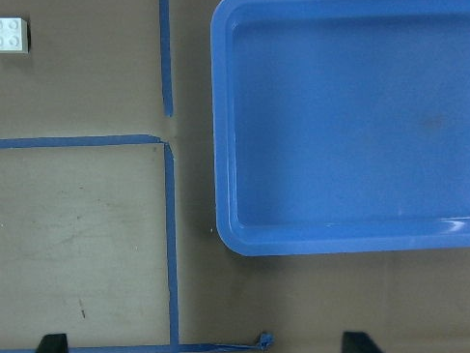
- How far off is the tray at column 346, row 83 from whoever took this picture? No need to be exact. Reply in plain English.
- Around 0.47 m.
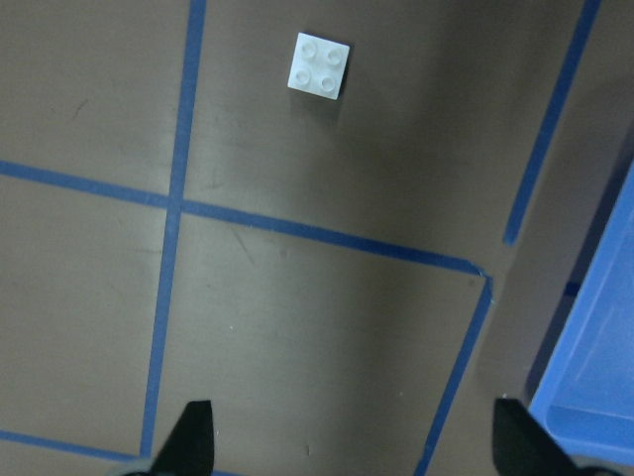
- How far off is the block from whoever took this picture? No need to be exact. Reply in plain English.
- Around 0.28 m.
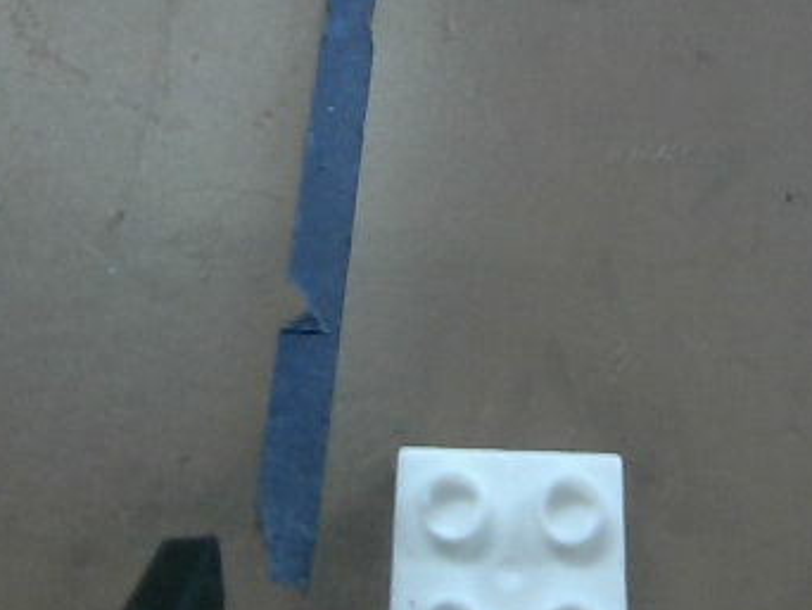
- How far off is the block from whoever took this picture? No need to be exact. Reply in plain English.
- Around 0.15 m.
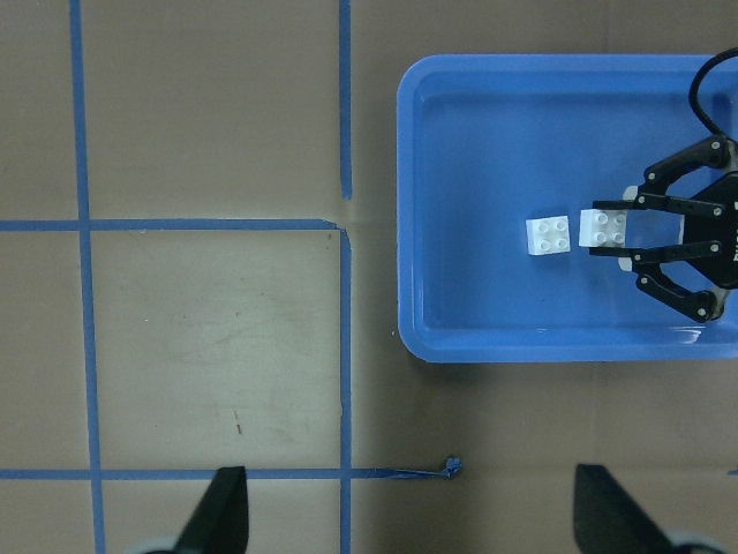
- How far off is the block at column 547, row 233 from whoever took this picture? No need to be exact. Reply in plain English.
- Around 0.48 m.
